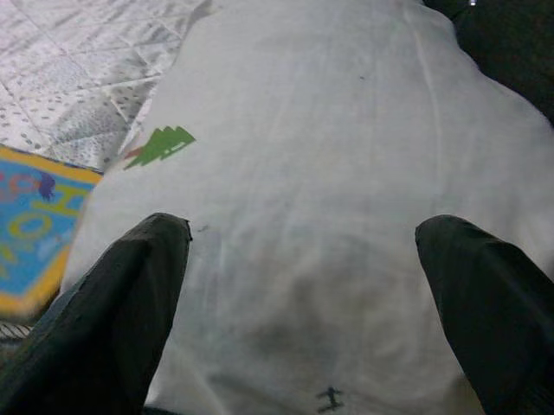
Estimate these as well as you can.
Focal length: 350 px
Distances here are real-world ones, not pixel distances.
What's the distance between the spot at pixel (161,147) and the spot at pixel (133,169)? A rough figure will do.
Approx. 2 centimeters.
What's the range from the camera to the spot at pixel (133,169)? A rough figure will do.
Approx. 23 centimeters.
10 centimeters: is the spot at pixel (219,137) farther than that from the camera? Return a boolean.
True
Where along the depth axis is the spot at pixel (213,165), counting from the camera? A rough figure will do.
Approx. 21 centimeters.
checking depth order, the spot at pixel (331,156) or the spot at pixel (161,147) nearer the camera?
The spot at pixel (331,156).
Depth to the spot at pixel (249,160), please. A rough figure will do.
Approx. 21 centimeters.
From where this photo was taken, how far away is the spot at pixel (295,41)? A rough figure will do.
Approx. 26 centimeters.
